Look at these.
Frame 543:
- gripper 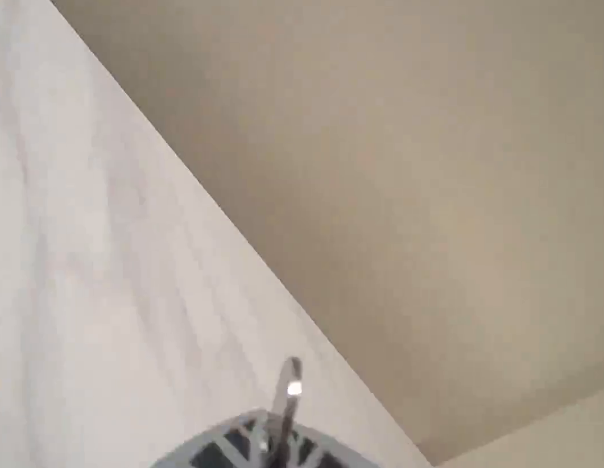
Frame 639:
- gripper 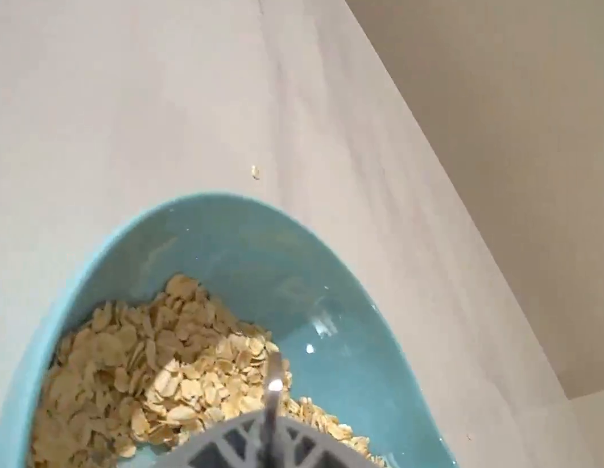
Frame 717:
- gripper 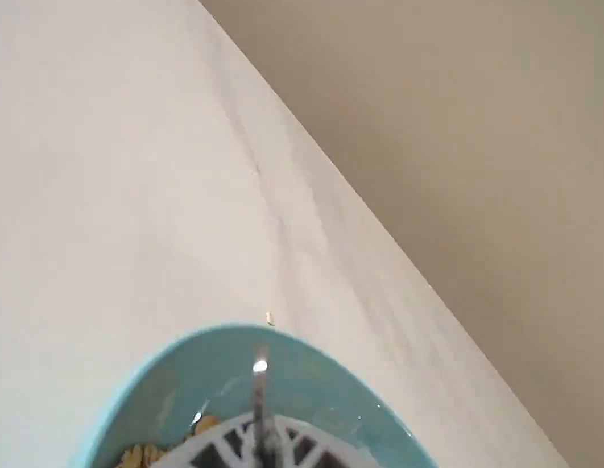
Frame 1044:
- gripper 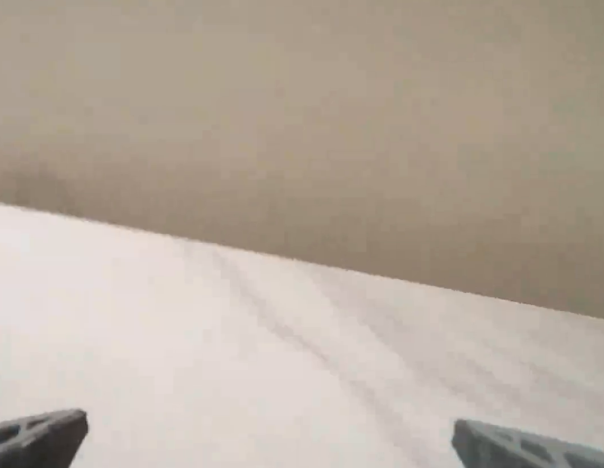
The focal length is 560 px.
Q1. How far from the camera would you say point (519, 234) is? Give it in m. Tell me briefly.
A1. About 1.040 meters.

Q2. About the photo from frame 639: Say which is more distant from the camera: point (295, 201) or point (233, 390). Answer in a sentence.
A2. Point (295, 201) is the more distant one.

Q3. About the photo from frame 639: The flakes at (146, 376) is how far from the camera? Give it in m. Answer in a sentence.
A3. The camera is 0.157 meters from the flakes at (146, 376).

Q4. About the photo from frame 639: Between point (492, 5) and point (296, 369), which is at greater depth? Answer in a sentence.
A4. Point (492, 5) is further away.

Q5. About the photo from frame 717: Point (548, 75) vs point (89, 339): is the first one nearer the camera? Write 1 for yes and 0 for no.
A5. 0

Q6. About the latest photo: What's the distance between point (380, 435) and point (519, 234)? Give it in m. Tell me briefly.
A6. Best guess: 0.691 meters.

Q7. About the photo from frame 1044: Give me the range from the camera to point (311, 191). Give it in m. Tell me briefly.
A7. Around 1.002 meters.

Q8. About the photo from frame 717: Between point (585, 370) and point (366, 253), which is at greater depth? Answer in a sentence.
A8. It would be point (585, 370).

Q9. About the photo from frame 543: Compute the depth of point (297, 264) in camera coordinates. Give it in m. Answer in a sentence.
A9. Point (297, 264) sits about 1.048 meters away.

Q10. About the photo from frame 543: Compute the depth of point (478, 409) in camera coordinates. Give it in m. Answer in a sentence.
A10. The camera is 1.314 meters from point (478, 409).

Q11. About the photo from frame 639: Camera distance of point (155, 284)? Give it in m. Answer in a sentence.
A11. It's 0.172 meters away.

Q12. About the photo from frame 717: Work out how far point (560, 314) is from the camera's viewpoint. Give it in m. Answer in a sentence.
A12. I'd say 1.009 meters.

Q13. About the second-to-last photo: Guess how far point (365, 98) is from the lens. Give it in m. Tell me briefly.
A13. About 0.897 meters.

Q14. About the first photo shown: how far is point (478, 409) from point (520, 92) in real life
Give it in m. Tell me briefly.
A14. approx 0.777 meters

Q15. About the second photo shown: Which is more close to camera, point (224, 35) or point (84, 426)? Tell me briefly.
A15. Going with point (84, 426).

